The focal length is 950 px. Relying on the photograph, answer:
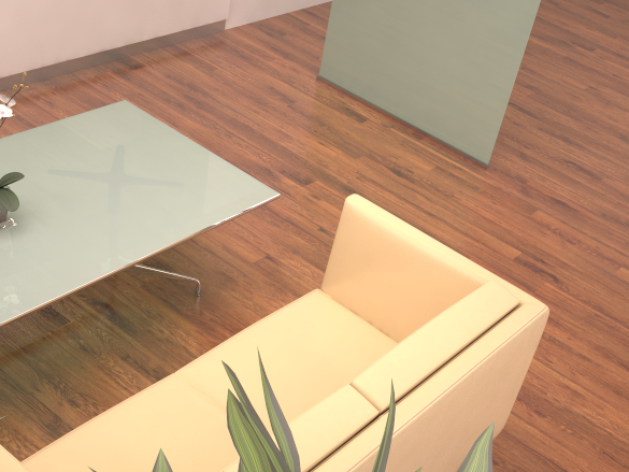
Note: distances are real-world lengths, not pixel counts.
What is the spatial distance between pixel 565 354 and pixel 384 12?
8.10ft

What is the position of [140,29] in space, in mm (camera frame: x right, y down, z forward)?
(-1055, -1245, 5969)

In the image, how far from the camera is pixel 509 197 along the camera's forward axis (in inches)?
213

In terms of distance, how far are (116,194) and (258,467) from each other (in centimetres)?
294

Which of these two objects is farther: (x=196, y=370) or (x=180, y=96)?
(x=180, y=96)

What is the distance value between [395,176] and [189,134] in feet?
3.81

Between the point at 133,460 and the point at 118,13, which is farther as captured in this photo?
the point at 118,13

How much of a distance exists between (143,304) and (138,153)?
0.64 metres

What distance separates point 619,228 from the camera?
210 inches

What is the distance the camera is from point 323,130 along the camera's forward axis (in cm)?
567

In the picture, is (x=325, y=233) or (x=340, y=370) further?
(x=325, y=233)

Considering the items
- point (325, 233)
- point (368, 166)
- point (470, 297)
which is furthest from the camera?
point (368, 166)

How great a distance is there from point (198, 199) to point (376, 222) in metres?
0.76

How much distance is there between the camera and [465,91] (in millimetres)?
5560

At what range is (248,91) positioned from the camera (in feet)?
19.4

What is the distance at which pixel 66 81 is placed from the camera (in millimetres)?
5619

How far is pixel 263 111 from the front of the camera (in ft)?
18.8

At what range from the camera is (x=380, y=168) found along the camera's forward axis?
5419 millimetres

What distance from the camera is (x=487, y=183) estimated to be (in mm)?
5492

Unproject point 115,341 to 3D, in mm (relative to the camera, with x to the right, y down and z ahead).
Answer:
(-806, 428, 3852)

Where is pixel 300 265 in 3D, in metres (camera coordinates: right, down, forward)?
(-0.07, 0.14, 4.51)

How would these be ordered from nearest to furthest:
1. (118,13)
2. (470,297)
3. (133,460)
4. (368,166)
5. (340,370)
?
1. (133,460)
2. (470,297)
3. (340,370)
4. (368,166)
5. (118,13)

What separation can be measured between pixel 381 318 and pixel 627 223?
2.43 metres
